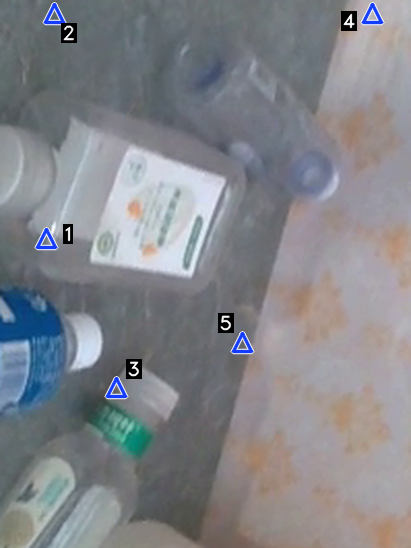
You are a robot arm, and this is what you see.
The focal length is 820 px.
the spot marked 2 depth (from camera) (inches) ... 15.4
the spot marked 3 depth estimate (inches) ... 20.3
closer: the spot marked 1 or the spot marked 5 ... spot marked 1
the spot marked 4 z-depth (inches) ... 23.4
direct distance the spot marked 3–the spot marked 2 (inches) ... 9.2
